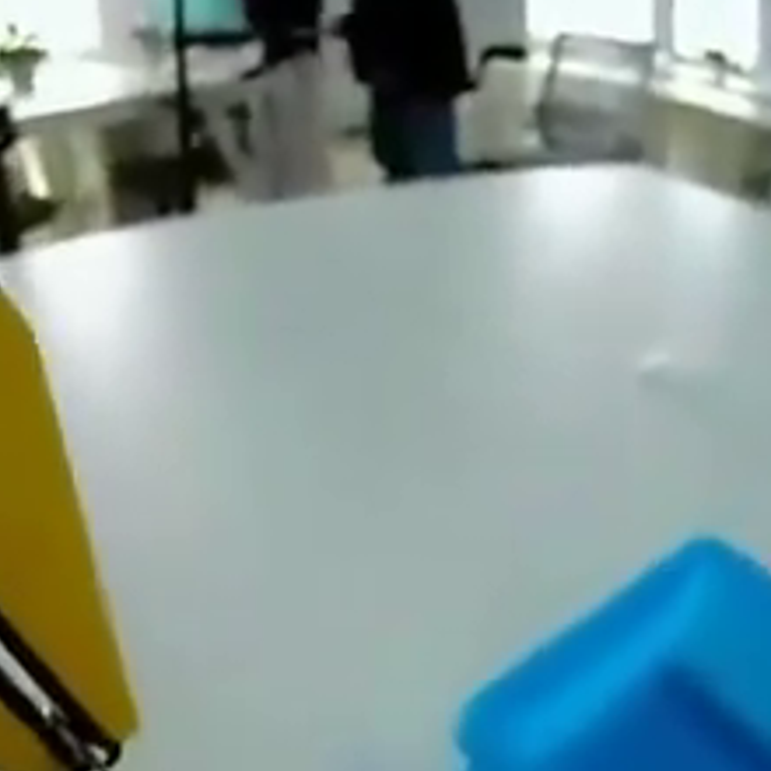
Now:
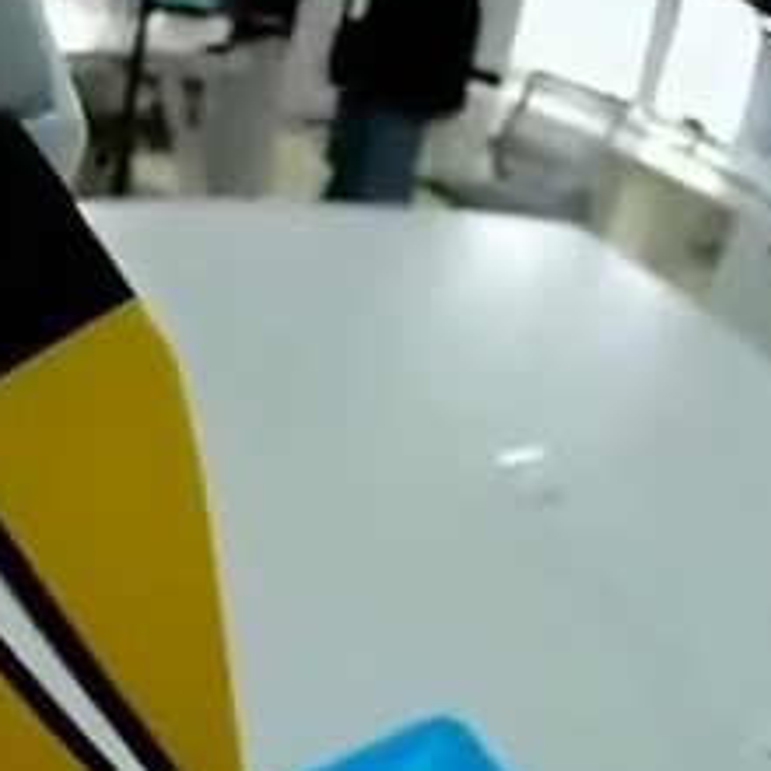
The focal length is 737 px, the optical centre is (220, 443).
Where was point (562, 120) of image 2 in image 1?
[594, 78]
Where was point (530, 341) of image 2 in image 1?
[636, 263]
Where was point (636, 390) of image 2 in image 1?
[740, 289]
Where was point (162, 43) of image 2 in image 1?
[200, 77]
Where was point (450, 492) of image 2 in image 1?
[612, 391]
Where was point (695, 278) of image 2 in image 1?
[757, 200]
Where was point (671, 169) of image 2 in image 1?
[707, 103]
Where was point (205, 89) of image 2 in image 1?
[250, 114]
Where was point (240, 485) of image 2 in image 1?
[429, 414]
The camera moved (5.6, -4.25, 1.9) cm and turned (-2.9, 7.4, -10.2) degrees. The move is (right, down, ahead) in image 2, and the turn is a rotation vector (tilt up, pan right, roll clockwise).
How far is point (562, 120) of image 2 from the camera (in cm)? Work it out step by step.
Same point in image 1: (594, 78)
Lens distortion: too large to triangulate
Depth: about 207.0 cm
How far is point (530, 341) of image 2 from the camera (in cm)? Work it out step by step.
Same point in image 1: (636, 263)
Lens distortion: too large to triangulate
Depth: about 59.4 cm
